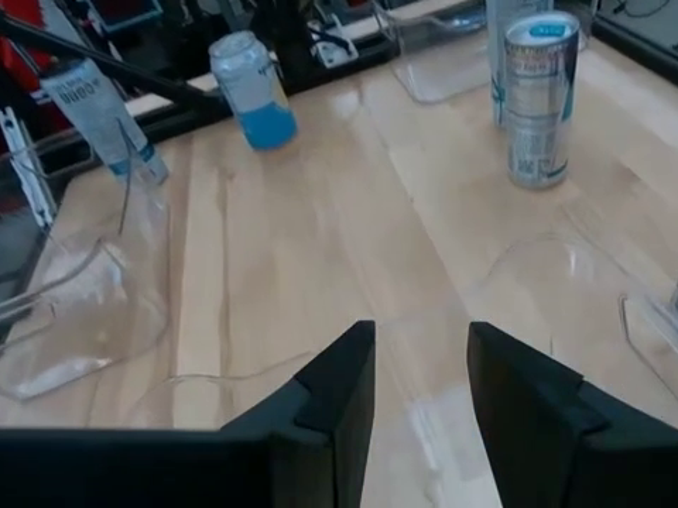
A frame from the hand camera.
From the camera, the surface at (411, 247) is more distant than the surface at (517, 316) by 7.7 cm.
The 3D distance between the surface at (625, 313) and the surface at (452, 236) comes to 14.7 cm.
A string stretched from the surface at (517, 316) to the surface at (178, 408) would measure 26.2 cm.
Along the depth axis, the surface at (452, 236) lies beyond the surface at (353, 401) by 32.0 cm.
